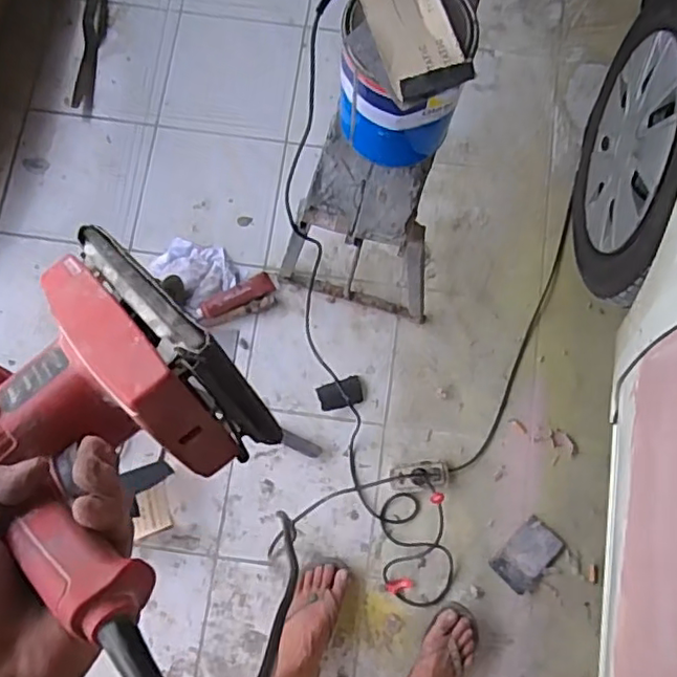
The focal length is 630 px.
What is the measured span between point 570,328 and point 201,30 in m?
1.16

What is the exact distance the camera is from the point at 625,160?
120.2cm

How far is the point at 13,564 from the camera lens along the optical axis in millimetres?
317

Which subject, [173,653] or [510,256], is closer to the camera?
[173,653]

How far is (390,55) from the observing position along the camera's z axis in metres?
0.76

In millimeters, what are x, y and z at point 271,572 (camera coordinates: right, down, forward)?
(-138, 486, 1321)

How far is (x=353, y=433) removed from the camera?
1356mm

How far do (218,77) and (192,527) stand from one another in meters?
1.07

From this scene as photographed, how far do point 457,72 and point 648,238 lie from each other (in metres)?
0.52

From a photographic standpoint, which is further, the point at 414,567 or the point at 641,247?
the point at 414,567

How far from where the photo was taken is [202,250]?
56.75 inches

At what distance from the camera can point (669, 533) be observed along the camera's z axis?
0.78m

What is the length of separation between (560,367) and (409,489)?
1.425ft

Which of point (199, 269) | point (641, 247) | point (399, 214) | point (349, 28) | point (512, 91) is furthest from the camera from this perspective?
point (512, 91)

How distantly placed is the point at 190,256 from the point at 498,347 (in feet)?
2.40

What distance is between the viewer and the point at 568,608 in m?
1.30

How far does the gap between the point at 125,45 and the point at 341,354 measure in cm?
94.2

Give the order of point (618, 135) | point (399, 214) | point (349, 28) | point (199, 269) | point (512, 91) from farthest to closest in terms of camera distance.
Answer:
point (512, 91) > point (199, 269) > point (618, 135) > point (399, 214) > point (349, 28)

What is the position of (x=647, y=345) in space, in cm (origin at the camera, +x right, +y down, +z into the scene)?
(46.6, 1.0, 94.6)

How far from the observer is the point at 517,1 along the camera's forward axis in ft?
5.45

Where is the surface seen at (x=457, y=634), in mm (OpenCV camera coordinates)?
(228, 566, 1214)

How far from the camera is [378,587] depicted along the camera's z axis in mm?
1307

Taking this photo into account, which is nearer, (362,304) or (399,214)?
(399,214)
